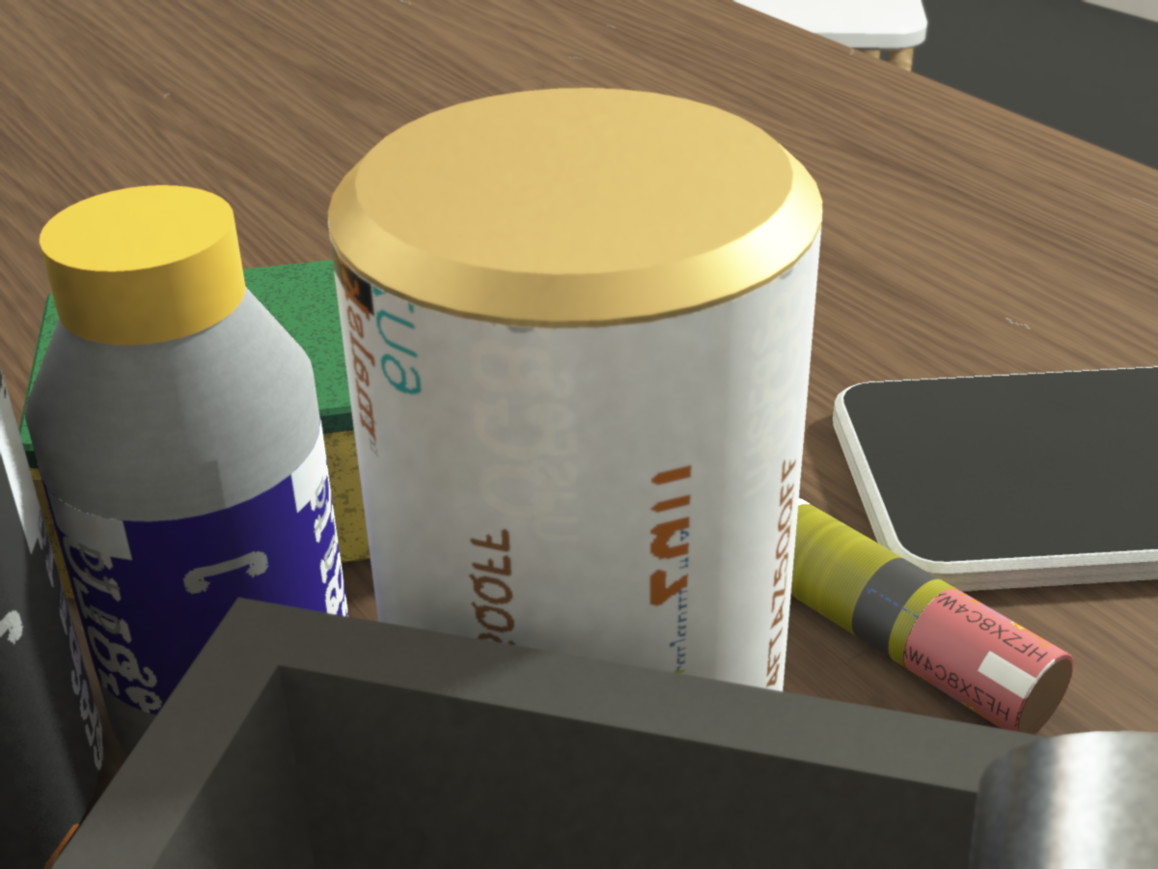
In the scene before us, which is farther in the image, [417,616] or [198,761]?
[417,616]

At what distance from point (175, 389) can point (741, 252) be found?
0.100m

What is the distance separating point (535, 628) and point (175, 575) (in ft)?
0.248

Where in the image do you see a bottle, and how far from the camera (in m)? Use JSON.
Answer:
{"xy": [173, 441], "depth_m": 0.232}

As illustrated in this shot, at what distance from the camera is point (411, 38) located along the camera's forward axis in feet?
1.944

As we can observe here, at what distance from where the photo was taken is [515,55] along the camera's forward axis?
57.4 centimetres

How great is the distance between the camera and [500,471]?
0.609 ft

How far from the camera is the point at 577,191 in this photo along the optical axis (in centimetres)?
19.1

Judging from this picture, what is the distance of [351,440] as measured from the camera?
302 mm

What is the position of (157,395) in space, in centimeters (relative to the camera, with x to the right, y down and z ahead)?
(-6.6, -0.6, 23.1)

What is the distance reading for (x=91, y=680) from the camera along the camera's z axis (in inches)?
11.53

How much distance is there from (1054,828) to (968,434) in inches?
9.67

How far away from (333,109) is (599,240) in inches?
14.82

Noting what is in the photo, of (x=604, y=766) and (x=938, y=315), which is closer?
(x=604, y=766)

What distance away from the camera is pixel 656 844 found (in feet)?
0.615

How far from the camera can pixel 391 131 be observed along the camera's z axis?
20.28 inches

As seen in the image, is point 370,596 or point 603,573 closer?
point 603,573

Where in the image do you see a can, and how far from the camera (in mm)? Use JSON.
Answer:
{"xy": [582, 376], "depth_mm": 176}

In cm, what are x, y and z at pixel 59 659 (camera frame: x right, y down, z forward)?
(-8.6, 3.7, 24.5)
